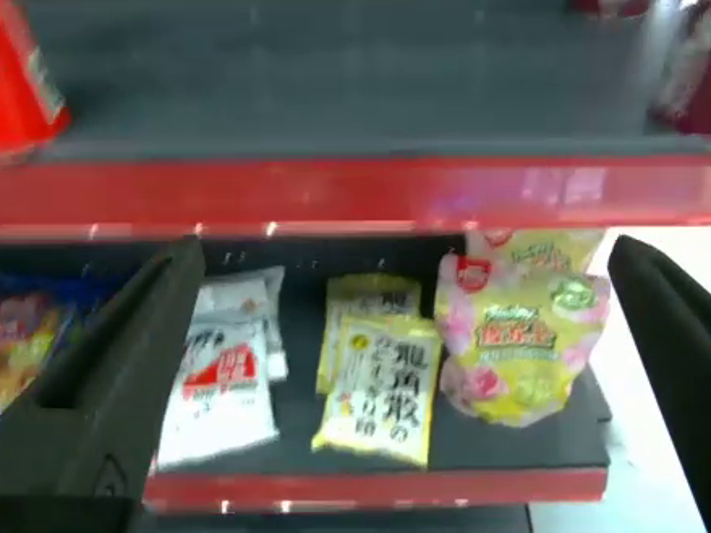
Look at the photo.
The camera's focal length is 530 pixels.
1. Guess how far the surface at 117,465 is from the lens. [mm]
I'd estimate 82 millimeters.
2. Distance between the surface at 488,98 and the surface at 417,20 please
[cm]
approx 13.7 centimeters
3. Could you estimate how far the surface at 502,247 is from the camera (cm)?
I'd estimate 55.7 centimeters.
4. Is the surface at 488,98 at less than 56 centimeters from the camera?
yes
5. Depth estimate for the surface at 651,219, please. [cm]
It's roughly 29.5 centimeters from the lens.
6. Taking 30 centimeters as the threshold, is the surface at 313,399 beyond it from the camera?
yes
